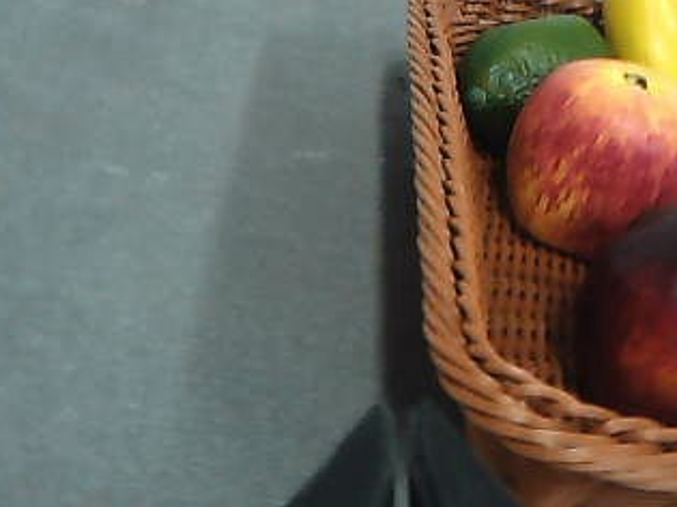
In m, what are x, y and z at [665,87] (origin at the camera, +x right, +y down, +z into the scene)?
(0.117, -0.060, 0.342)

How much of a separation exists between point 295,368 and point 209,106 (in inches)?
6.25

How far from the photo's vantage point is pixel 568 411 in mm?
220

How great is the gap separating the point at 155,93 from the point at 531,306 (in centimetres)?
18.8

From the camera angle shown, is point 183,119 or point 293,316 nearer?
point 293,316

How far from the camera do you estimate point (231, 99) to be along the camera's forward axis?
16.89 inches

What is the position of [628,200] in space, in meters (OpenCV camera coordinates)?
(0.101, -0.018, 0.334)

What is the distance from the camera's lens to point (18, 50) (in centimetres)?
42.4

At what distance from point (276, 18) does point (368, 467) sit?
43.2 cm

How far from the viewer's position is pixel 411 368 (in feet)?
1.035

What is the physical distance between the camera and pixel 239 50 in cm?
46.9

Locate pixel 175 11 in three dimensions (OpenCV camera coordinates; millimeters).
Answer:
(-81, -121, 487)

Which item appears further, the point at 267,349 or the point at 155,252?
the point at 155,252

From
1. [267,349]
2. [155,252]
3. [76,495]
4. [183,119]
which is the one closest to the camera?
[76,495]

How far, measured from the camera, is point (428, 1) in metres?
0.401

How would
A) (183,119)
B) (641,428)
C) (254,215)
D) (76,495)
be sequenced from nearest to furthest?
(641,428), (76,495), (254,215), (183,119)

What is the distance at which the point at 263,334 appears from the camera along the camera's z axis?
0.313 meters

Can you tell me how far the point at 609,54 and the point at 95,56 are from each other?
224mm

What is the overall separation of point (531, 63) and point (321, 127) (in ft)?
0.317

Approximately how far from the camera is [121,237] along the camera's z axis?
13.28 inches

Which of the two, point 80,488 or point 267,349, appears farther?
point 267,349

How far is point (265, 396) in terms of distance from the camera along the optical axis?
29.3cm

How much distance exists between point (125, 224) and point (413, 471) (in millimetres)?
252
